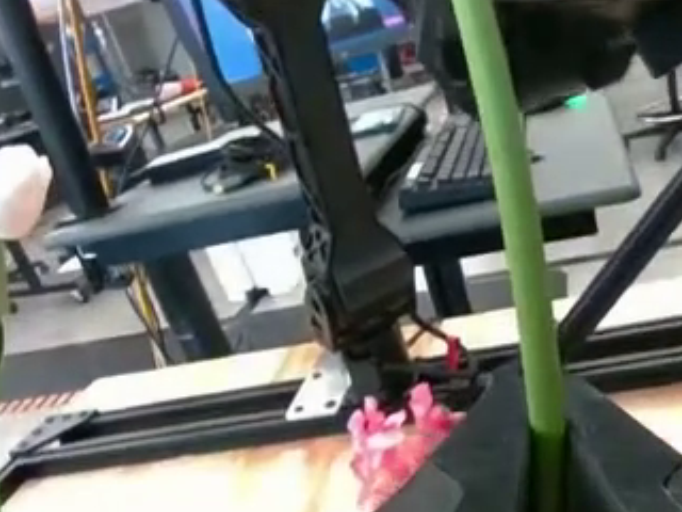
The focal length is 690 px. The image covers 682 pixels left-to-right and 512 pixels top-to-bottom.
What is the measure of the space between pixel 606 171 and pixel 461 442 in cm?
82.8

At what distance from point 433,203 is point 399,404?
385mm

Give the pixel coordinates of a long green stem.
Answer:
(508, 212)

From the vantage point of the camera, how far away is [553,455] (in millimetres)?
83

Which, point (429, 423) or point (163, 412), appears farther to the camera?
point (163, 412)

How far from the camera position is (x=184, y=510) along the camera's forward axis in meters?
0.582

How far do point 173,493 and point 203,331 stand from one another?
4.128ft

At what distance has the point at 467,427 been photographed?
0.082 meters

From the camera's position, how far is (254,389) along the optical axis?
27.49 inches

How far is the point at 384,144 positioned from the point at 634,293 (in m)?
0.489

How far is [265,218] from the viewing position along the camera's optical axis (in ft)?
2.955

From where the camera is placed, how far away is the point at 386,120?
1092 mm

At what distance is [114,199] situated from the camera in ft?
3.691

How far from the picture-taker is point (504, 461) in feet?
0.235

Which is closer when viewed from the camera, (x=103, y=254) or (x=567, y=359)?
(x=567, y=359)

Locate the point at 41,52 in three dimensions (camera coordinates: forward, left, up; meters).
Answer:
(1.006, 0.385, 0.267)

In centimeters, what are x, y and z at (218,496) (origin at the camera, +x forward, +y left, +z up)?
(58.5, 9.7, -19.7)

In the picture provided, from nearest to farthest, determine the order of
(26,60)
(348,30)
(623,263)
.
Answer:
(623,263) → (26,60) → (348,30)
